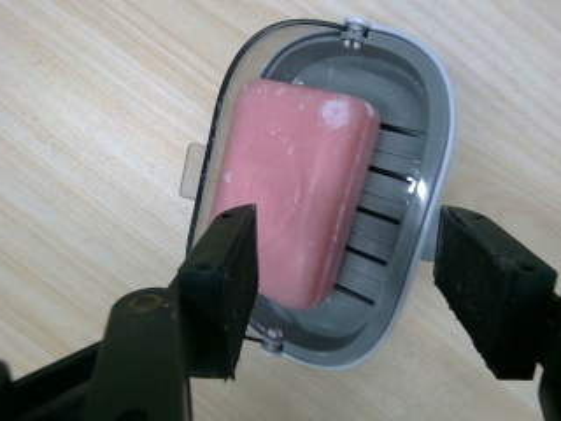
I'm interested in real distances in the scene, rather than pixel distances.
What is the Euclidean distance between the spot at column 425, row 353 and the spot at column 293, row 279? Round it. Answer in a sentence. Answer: The actual distance between the spot at column 425, row 353 and the spot at column 293, row 279 is close to 11 centimeters.
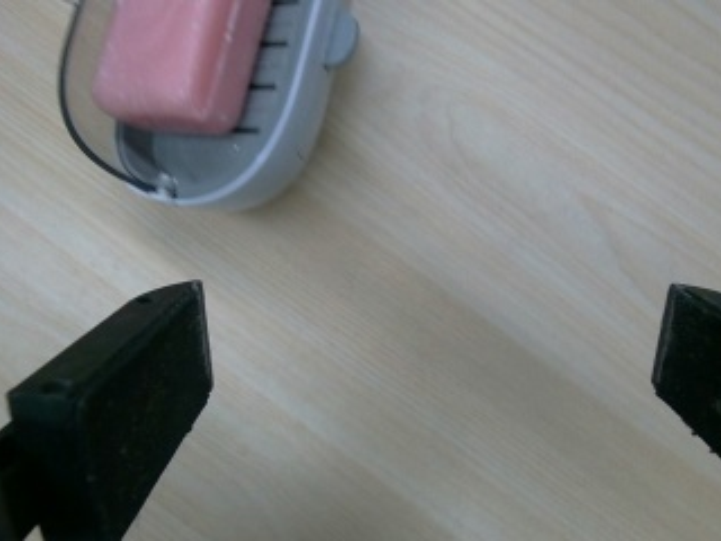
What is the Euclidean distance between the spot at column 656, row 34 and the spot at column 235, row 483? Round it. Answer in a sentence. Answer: The actual distance between the spot at column 656, row 34 and the spot at column 235, row 483 is close to 28 centimeters.
